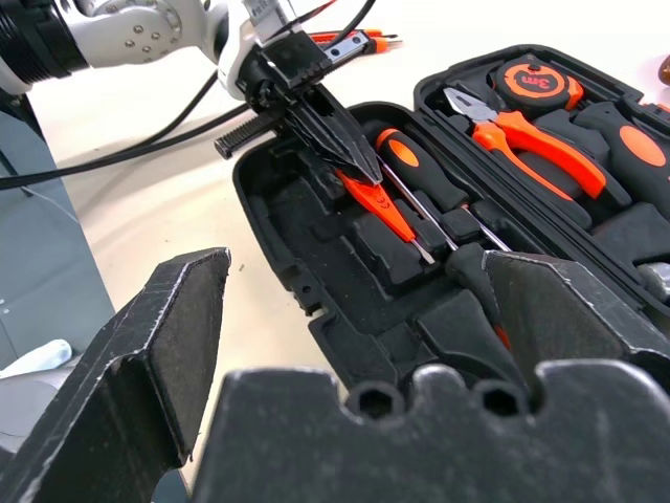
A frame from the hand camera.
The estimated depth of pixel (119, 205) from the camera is 12.0 inches.
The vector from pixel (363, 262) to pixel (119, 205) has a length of 7.4 inches.
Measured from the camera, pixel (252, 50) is 9.7 inches away.
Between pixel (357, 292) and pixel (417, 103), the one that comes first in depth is pixel (357, 292).
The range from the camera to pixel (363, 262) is 9.9 inches.
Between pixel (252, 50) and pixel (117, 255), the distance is 6.2 inches.
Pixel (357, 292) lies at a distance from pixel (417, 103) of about 6.2 inches.
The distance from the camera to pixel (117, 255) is 10.9 inches.
